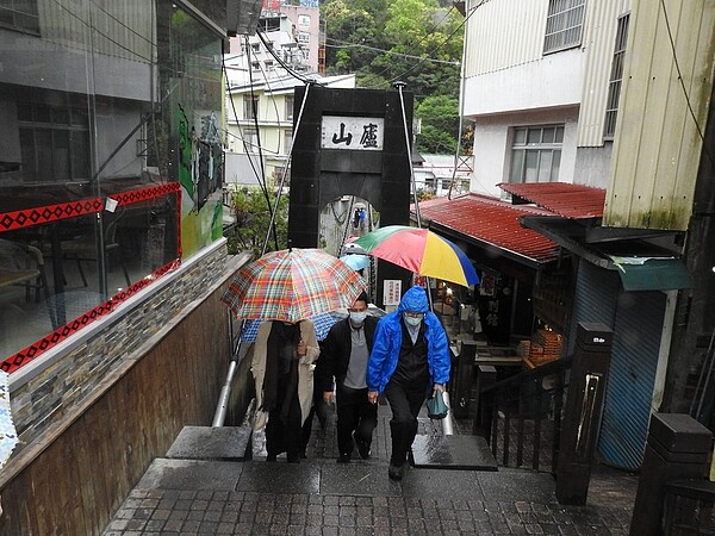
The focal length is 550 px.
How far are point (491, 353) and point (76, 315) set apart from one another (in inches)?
408

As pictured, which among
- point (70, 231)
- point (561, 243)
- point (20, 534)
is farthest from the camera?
point (561, 243)

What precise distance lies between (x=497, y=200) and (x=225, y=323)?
877 centimetres

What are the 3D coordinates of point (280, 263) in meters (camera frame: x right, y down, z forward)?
(-0.74, -0.04, 5.24)

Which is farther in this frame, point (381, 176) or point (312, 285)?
point (381, 176)

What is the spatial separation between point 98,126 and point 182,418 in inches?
150

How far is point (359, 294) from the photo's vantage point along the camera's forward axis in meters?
5.20

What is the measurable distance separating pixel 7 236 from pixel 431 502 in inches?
158

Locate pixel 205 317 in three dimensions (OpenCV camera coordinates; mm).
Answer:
(-2402, 782, 8656)

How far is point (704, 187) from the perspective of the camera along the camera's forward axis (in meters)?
6.66

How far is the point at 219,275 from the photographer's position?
1017 centimetres

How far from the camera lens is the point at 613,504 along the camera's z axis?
523cm

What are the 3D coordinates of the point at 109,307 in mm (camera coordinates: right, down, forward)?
(-2396, 385, 5281)

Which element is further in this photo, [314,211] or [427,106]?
[427,106]

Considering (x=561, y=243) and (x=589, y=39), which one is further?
(x=589, y=39)

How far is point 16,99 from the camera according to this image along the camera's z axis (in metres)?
3.83

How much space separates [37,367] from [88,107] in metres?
2.30

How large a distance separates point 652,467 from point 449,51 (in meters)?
38.9

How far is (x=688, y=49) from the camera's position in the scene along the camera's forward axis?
254 inches

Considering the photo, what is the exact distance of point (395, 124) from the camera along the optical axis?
10062 millimetres

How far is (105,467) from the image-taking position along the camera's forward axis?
463cm

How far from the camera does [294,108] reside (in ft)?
33.2

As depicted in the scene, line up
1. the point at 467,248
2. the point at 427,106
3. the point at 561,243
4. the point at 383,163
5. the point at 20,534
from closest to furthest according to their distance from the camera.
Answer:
the point at 20,534
the point at 561,243
the point at 383,163
the point at 467,248
the point at 427,106
